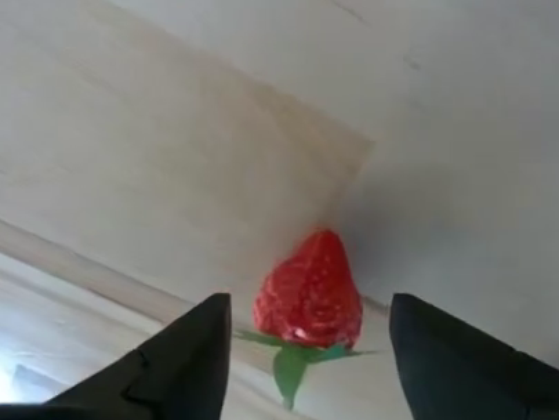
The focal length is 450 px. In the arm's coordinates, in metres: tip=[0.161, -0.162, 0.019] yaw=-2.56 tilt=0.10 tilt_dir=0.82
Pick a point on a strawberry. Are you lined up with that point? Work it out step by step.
Strawberry: pixel (309, 290)
Where the gripper would land: (321, 294)
Error right in the image: about -0.004 m
Error up in the image: about 0.000 m
Image right, in the arm's axes = (cos(yaw), sin(yaw)) = (cos(-2.56), sin(-2.56)) = (-0.836, -0.549)
Image up, in the arm's axes = (-sin(yaw), cos(yaw)) = (0.549, -0.836)
Move = error right * image right + error up * image up = -0.004 * (-0.836, -0.549) + 0.000 * (0.549, -0.836) = (0.003, 0.002) m
Goal = tip + move = (0.161, -0.162) + (0.003, 0.002) = (0.164, -0.160) m
Distance to move = sqrt(0.003^2 + 0.002^2) = 0.004 m
Lined up (within 0.02 m)? 0.004 < 0.02, so yes
